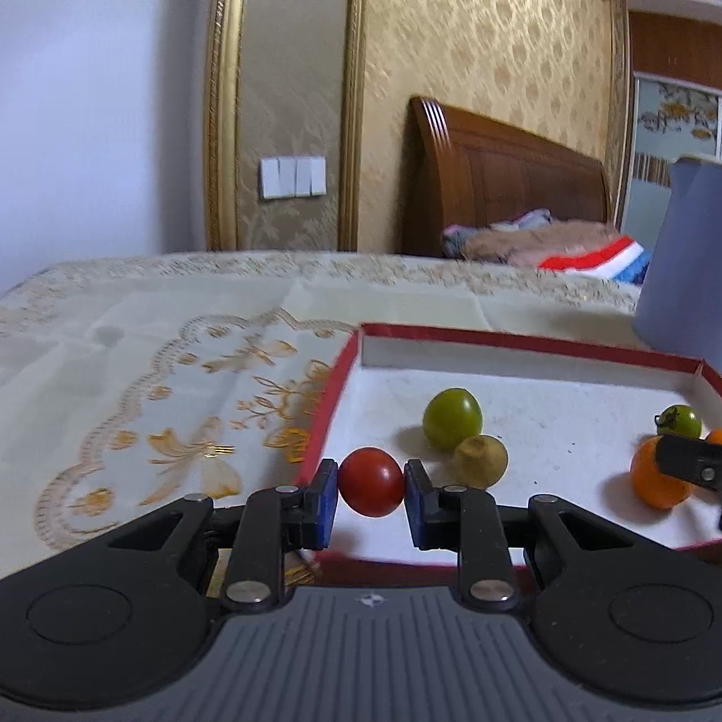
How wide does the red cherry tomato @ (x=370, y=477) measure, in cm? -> 2.3 centimeters
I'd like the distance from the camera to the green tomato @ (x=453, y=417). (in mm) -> Approximately 220 millimeters.
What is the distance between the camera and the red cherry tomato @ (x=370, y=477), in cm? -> Depth: 14.1 centimeters.
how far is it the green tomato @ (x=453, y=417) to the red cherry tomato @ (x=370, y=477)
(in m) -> About 0.092 meters.
